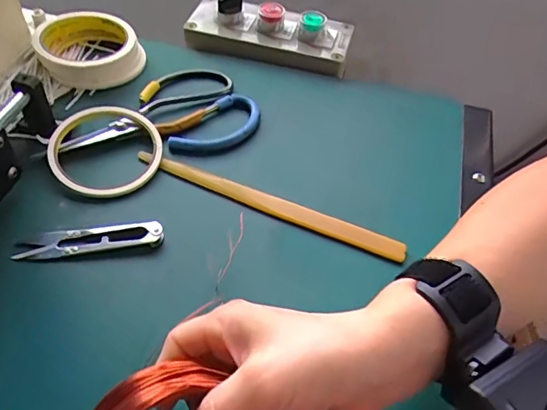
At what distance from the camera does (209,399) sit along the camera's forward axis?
0.225 metres

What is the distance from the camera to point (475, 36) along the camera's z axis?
94.1 cm

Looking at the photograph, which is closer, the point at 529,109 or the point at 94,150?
the point at 94,150

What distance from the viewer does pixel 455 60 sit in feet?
3.370

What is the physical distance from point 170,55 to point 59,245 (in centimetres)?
25.1

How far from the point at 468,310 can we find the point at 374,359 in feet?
0.186

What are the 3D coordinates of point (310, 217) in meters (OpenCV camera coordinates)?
(0.029, 0.010, 0.379)

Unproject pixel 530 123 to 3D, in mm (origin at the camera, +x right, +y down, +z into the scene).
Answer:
(674, -214, 1288)

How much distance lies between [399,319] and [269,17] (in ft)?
1.209

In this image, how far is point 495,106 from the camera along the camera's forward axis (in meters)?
1.205

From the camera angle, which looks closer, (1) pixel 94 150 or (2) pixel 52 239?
(2) pixel 52 239

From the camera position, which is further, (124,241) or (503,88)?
(503,88)

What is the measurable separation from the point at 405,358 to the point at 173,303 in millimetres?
190

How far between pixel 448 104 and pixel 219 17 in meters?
0.250

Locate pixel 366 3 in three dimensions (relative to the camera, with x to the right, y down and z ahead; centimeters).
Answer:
(20.2, -43.8, 106.9)

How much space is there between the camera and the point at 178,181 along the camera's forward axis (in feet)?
1.323

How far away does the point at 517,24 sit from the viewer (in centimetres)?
81.7

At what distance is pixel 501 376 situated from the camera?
9.31 inches

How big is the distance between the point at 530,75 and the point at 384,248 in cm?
89.3

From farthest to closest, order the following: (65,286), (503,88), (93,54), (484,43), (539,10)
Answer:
(503,88) > (484,43) > (539,10) > (93,54) > (65,286)

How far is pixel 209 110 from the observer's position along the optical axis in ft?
1.472

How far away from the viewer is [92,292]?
34.8 centimetres

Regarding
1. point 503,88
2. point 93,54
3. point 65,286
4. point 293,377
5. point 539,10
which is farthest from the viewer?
point 503,88
